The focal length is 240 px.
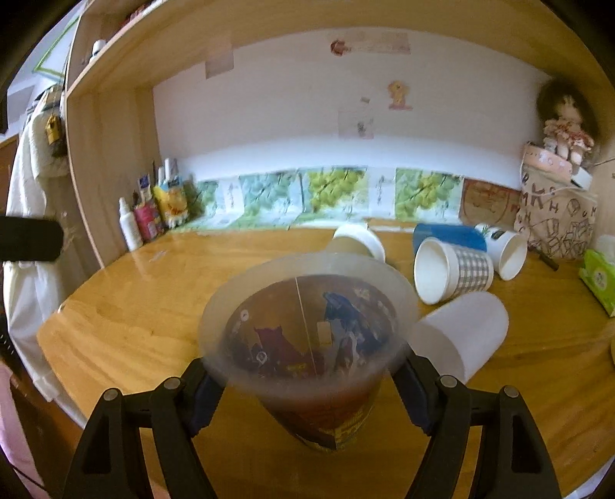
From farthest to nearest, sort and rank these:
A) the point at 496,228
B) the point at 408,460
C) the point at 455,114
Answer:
the point at 455,114 > the point at 496,228 > the point at 408,460

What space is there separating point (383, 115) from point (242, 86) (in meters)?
0.318

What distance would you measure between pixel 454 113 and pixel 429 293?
1.281 feet

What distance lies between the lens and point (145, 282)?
331 mm

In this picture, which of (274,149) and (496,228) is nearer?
(496,228)

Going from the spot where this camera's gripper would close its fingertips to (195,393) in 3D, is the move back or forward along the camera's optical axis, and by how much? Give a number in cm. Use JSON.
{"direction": "back", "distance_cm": 6.2}

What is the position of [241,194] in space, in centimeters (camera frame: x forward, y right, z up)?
(54.8, -17.0, 18.7)

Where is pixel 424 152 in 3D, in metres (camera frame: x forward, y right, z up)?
(0.400, 0.232, 0.241)

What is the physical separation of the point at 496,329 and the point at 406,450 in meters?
0.116

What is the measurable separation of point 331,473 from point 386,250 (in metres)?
0.309

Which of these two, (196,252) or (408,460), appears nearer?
(408,460)

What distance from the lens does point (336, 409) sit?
3.06 inches

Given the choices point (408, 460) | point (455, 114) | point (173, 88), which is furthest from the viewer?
point (173, 88)

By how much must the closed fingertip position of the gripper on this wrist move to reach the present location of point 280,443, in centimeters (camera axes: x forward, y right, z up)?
(0.5, -2.3, -8.6)

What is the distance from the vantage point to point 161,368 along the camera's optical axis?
18.9 centimetres

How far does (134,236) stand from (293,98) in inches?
18.95

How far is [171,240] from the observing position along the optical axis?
481 millimetres

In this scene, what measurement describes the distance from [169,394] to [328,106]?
0.511 meters

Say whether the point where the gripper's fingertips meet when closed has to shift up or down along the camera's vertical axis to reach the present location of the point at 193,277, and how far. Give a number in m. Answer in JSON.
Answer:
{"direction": "up", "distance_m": 0.025}

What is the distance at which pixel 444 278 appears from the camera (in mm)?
211

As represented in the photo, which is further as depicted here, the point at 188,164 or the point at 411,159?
the point at 188,164

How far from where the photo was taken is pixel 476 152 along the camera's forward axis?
14.29 inches

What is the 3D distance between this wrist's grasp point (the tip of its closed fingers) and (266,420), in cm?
8.6

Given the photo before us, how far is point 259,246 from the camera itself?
0.398 m

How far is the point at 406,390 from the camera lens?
7.7 cm

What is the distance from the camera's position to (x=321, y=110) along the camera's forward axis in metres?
0.406

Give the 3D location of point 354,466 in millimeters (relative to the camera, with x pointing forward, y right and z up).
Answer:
(115, 29, -130)
